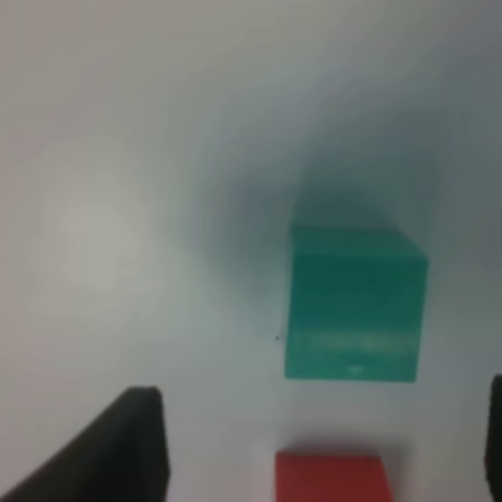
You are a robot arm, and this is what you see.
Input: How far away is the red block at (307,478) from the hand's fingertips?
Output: 4.7 inches
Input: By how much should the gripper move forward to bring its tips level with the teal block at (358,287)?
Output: 2.9 inches
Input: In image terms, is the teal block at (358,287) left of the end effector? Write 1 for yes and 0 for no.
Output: 0
